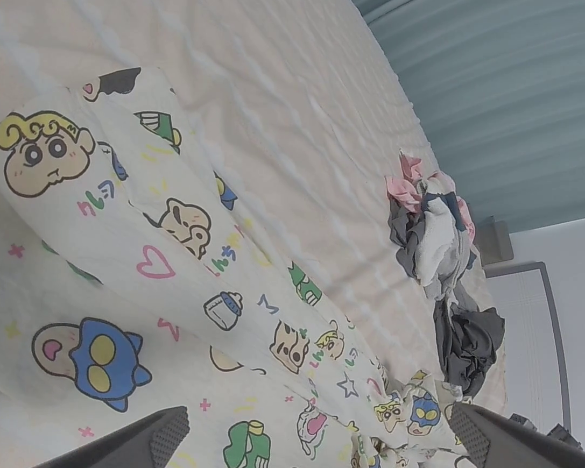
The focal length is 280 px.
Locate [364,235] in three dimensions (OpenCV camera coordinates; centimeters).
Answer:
(10.6, 0.2, 40.6)

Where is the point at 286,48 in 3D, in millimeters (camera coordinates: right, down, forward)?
(-14, -285, 393)

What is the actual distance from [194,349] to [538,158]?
1.896 metres

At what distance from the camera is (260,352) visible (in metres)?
0.183

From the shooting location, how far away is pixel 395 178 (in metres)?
0.559

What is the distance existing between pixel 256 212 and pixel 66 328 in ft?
0.586

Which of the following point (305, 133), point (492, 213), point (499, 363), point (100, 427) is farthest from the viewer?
point (492, 213)

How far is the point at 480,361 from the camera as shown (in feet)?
1.960

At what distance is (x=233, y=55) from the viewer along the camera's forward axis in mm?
295

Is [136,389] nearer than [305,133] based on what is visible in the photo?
Yes

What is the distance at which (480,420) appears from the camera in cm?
6.1

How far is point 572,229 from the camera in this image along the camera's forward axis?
1.387 m

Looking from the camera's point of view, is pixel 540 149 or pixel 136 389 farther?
pixel 540 149

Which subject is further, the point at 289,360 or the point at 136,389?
the point at 289,360

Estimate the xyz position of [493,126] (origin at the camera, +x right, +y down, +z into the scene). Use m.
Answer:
(1.045, -0.609, 1.230)

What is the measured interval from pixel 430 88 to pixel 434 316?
116.0cm

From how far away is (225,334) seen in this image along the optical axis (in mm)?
167

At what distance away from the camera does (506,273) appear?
157.4cm

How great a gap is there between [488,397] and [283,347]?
1193 millimetres

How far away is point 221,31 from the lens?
0.291 metres

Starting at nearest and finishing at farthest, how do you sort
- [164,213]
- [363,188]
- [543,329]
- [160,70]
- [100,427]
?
1. [100,427]
2. [164,213]
3. [160,70]
4. [363,188]
5. [543,329]

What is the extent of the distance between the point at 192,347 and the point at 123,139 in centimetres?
13.7

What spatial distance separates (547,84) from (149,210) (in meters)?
1.673
